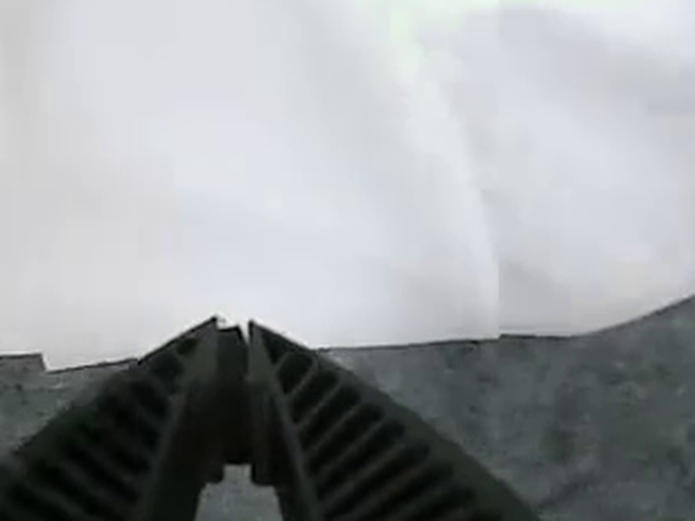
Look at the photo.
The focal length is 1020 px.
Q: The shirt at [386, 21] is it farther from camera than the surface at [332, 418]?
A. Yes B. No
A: A. Yes
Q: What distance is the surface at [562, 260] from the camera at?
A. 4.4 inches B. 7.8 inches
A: B. 7.8 inches
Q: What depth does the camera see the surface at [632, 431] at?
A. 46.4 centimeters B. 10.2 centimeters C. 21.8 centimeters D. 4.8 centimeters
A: C. 21.8 centimeters
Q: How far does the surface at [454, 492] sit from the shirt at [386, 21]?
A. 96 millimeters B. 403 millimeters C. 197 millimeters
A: A. 96 millimeters
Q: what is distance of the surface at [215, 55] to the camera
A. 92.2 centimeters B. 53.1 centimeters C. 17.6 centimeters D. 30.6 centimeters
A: C. 17.6 centimeters
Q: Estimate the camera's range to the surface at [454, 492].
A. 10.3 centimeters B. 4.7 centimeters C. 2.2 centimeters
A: A. 10.3 centimeters
